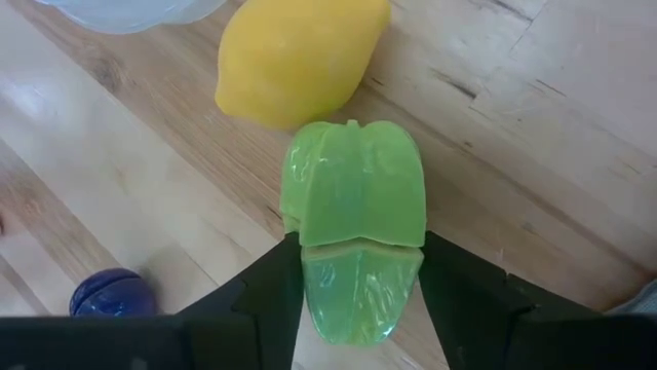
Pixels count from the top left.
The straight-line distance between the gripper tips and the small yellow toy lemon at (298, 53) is 0.061m.
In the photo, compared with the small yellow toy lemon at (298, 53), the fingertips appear lower.
